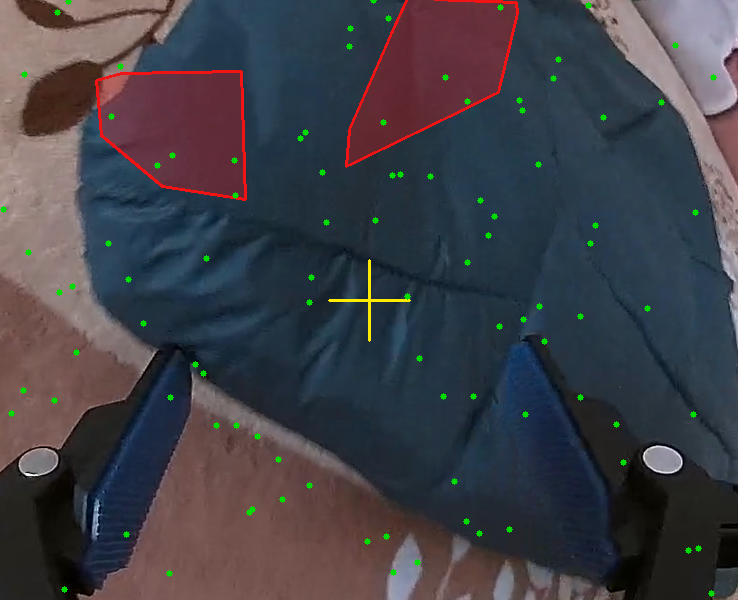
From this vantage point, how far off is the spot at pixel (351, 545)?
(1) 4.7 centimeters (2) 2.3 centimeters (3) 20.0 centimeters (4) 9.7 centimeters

(3) 20.0 centimeters

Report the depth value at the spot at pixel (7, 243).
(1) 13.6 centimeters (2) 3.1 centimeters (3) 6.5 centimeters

(1) 13.6 centimeters

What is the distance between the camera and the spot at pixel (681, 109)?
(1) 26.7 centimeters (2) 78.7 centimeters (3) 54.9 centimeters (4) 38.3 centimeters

(2) 78.7 centimeters

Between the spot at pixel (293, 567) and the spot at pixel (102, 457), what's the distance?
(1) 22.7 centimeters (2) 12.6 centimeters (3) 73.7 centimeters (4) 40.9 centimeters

(2) 12.6 centimeters

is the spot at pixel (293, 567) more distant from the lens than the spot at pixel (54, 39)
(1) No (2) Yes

(2) Yes

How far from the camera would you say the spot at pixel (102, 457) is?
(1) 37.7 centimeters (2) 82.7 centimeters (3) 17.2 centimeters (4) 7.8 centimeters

(4) 7.8 centimeters

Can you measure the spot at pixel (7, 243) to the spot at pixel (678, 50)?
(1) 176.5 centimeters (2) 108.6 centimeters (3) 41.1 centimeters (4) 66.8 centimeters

(2) 108.6 centimeters

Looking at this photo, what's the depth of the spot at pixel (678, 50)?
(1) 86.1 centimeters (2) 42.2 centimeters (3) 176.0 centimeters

(1) 86.1 centimeters

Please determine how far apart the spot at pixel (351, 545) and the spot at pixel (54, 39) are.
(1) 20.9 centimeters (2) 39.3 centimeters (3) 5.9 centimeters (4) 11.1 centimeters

(1) 20.9 centimeters

